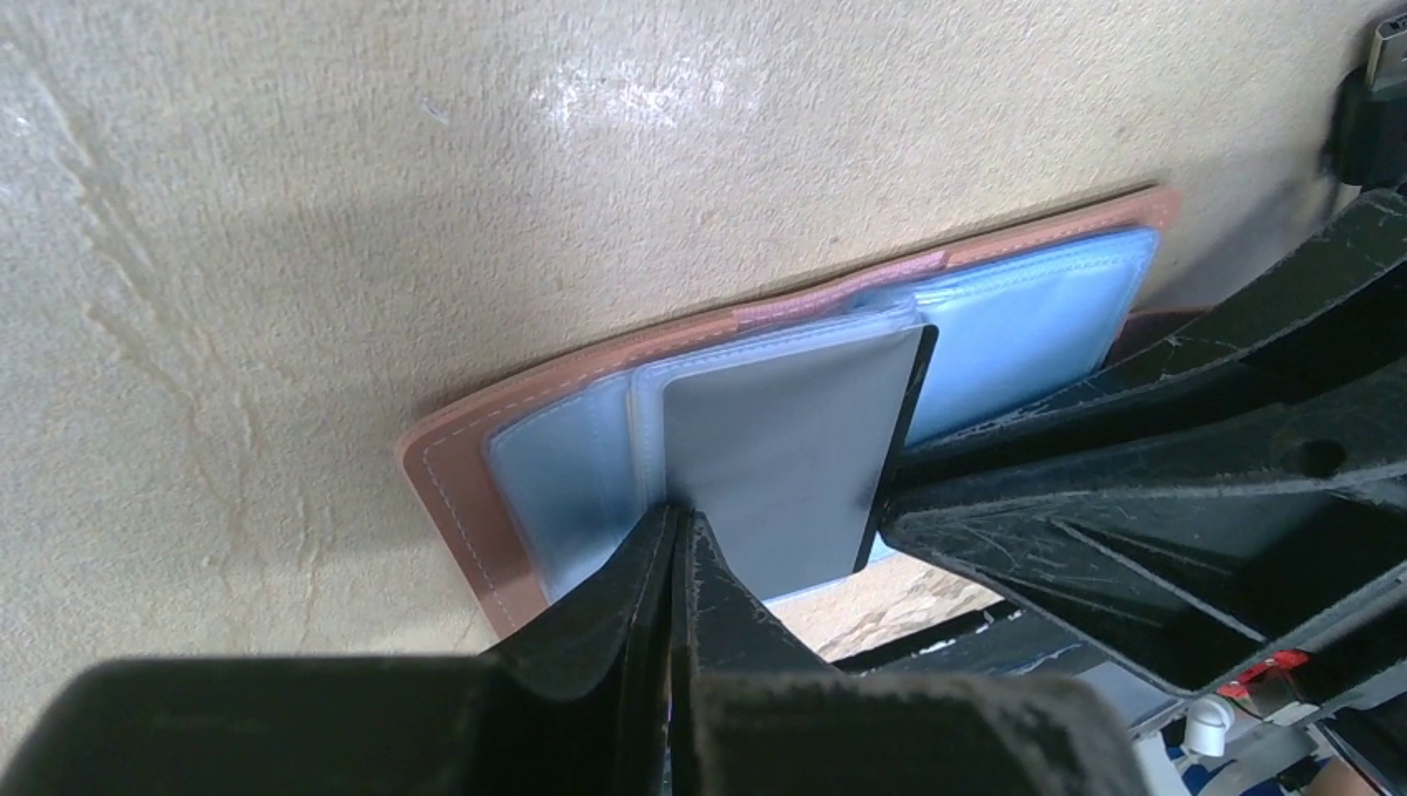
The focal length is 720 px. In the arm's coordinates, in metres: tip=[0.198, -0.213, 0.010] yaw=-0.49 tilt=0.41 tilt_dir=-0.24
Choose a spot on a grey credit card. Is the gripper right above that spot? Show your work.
Grey credit card: at (780, 456)
Where the gripper would land: (664, 497)
Offset right in the picture ~ 0.023 m
Offset up in the picture ~ 0.011 m
Picture right, in the arm's axes = (cos(yaw), sin(yaw)) = (cos(-0.49), sin(-0.49)) = (0.882, -0.471)
Picture up, in the arm's axes = (-sin(yaw), cos(yaw)) = (0.471, 0.882)
Move = offset right * picture right + offset up * picture up = 0.023 * (0.882, -0.471) + 0.011 * (0.471, 0.882) = (0.025, -0.001) m
Target = tip + move = (0.198, -0.213) + (0.025, -0.001) = (0.223, -0.214) m
Distance to move = sqrt(0.025**2 + (-0.001)**2) = 0.025 m
Lined up (within 0.02 m)? 0.025 >= 0.02, so no
